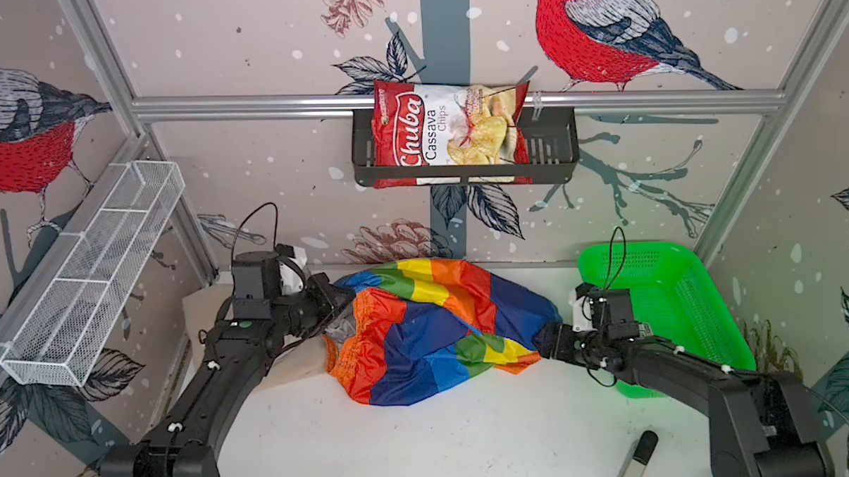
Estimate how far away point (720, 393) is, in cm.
52.4
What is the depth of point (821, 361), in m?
0.884
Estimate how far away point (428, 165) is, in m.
0.913
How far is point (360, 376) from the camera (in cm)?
97.0
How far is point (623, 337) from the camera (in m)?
0.793
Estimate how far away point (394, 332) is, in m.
0.986
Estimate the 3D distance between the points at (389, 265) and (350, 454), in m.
0.362
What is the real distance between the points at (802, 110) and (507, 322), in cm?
66.9
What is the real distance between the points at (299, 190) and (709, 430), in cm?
92.4
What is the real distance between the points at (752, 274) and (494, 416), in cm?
63.5
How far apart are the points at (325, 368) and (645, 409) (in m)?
0.629
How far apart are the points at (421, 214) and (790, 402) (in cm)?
83.9
